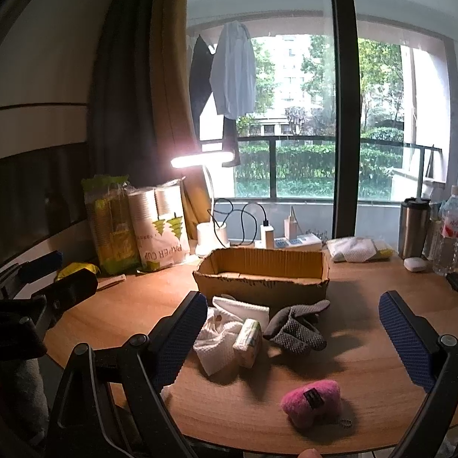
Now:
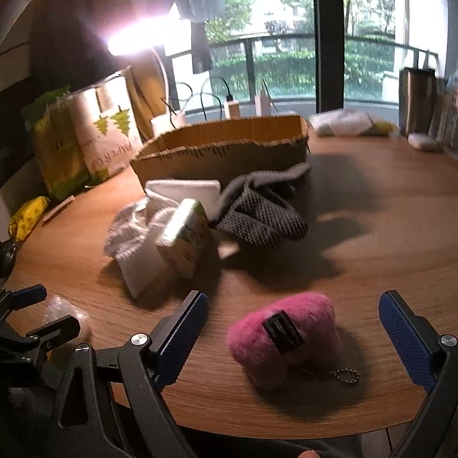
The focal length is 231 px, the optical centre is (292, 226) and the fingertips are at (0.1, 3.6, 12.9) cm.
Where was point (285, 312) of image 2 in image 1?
[315, 389]
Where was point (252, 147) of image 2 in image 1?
[291, 285]
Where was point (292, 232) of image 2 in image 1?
[317, 346]
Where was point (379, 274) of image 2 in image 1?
[368, 370]
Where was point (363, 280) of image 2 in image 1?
[357, 374]
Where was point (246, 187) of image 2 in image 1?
[289, 317]
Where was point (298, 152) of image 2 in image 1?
[321, 290]
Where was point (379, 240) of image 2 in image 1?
[370, 349]
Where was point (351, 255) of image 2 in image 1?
[351, 359]
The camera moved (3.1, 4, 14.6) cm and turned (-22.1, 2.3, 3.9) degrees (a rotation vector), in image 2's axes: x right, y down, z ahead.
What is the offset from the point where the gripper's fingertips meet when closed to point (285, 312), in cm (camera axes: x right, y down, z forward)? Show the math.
Match in image 1: (315, 389)
Lens distortion: too large to triangulate
Depth ≈ 13.4 cm
Right of the camera ≈ -0.4 cm
Down from the camera ≈ 5.2 cm
Offset = (right, down, depth) − fingertips = (-0.4, 5.2, 13.4) − (0.1, 3.6, 12.9) = (-0.5, 1.6, 0.5) cm
Between the fingers? maybe
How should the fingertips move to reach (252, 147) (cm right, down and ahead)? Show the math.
Match in image 1: (291, 285)
Lens distortion: too large to triangulate
Depth ≈ 26.0 cm
Right of the camera ≈ -4.7 cm
Down from the camera ≈ -9.4 cm
Offset = (right, down, depth) − fingertips = (-4.7, -9.4, 26.0) − (0.1, 3.6, 12.9) = (-4.8, -13.0, 13.1) cm
Between the fingers? no
